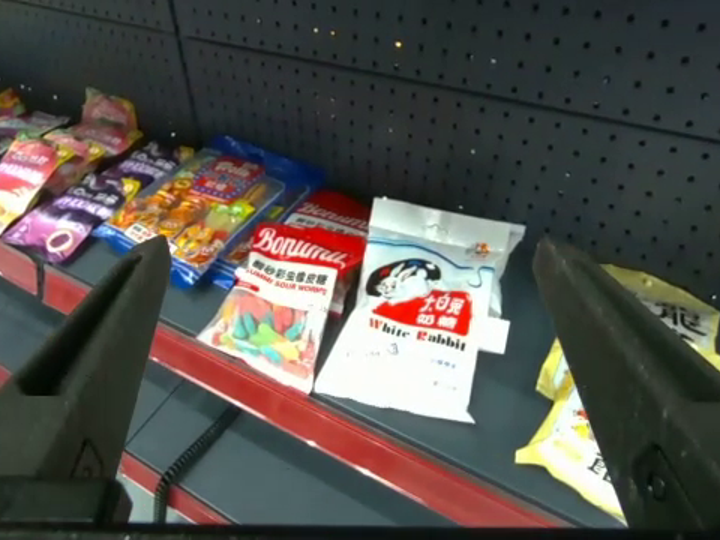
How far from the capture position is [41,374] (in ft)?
0.262

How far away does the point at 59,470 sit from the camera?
0.070 meters

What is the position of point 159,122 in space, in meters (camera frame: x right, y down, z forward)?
(-0.314, -0.232, 0.754)

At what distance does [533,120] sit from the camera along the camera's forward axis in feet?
1.700

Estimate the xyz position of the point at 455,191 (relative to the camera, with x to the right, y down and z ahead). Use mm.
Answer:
(113, -94, 607)

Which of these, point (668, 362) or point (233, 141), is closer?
point (668, 362)

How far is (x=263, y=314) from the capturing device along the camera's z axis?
484 mm

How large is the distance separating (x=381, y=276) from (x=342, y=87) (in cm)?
23.9

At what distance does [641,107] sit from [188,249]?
0.460 meters

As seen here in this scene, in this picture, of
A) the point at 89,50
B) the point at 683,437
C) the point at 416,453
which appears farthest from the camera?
the point at 89,50

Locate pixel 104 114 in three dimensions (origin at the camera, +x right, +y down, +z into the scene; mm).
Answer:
(-422, -257, 784)

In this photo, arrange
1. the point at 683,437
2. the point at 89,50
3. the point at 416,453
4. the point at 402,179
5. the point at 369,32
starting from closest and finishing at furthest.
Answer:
the point at 683,437, the point at 416,453, the point at 369,32, the point at 402,179, the point at 89,50

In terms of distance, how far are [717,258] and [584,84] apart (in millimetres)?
229

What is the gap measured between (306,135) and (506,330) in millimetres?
354

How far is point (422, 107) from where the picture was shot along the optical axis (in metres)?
0.553

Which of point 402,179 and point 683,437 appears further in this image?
point 402,179

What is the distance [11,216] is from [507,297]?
620 millimetres

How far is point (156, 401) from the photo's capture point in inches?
34.26

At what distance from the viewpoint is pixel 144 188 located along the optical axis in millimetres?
607

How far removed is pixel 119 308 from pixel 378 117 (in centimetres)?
52.7

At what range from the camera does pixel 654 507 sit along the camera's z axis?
0.085 m

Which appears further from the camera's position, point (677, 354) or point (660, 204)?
point (660, 204)

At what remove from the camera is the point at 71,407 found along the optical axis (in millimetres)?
75
